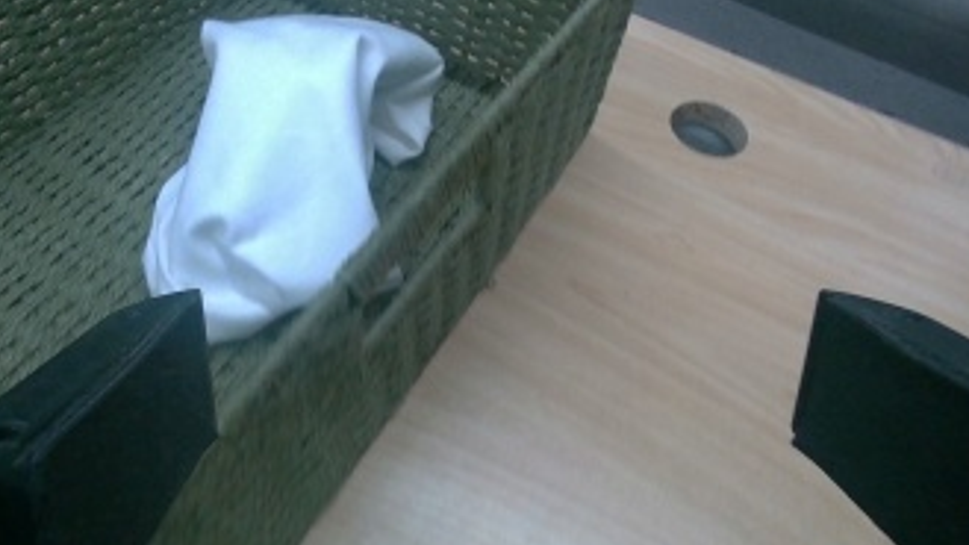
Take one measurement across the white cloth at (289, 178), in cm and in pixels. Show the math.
Real size ≈ 15.2 cm
Edges: (247, 335), (332, 19)
Apparent size = √((332 − 247)² + (335 − 19)²) = 327 px
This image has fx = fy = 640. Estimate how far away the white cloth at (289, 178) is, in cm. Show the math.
Distance = focal length × real size / apparent size = 640 × 15.2 / 327 = 29.7 cm
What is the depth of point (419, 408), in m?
0.286
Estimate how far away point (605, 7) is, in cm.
28.1
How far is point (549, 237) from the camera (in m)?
0.346
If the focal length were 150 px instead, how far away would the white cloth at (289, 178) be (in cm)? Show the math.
Distance = focal length × real size / apparent size = 150 × 15.2 / 327 = 7.0 cm
